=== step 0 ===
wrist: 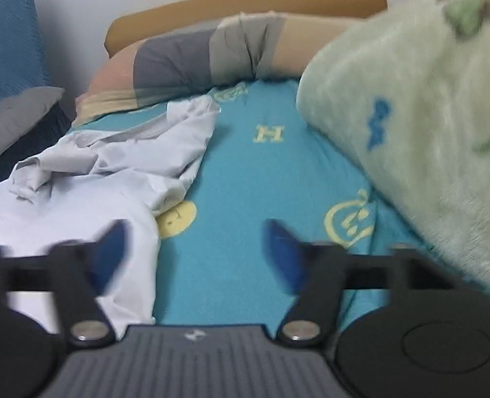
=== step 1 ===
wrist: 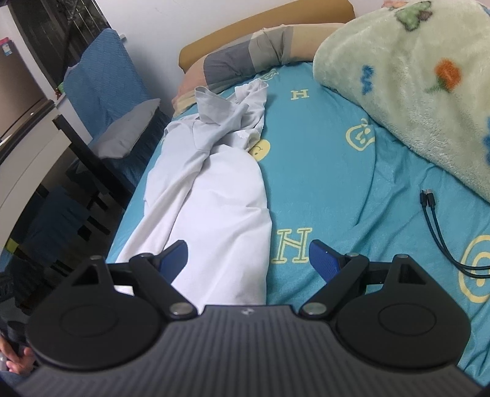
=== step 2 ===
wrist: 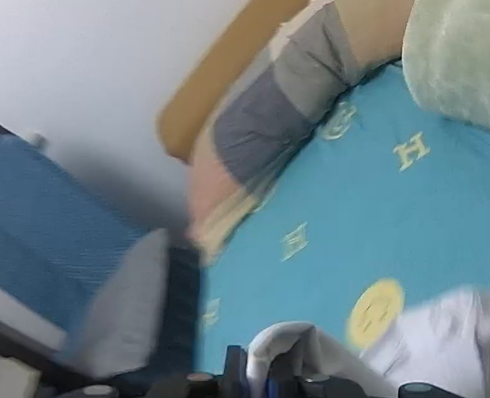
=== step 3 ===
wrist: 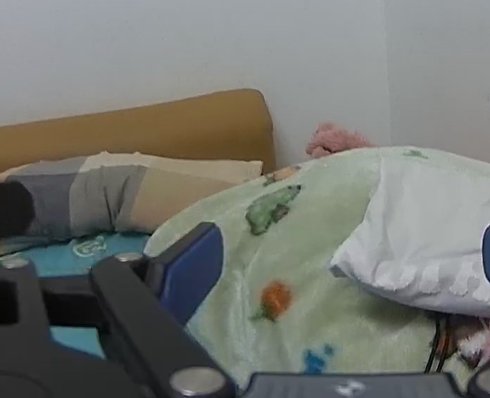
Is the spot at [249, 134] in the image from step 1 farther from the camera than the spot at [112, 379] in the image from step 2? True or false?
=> False
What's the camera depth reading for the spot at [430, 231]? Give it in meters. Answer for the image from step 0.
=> About 0.283 metres
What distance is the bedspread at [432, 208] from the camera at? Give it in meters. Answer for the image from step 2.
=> About 0.435 metres
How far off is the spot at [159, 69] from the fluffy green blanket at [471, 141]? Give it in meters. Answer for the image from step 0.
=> About 0.592 metres
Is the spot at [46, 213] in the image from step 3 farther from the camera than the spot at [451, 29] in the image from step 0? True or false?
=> True
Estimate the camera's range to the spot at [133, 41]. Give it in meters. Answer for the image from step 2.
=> About 1.122 metres
